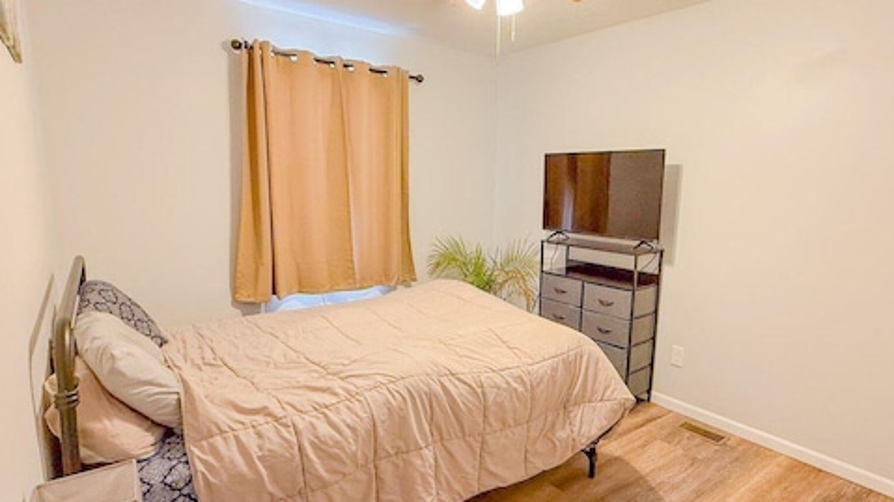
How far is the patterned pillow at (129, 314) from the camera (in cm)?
214.9
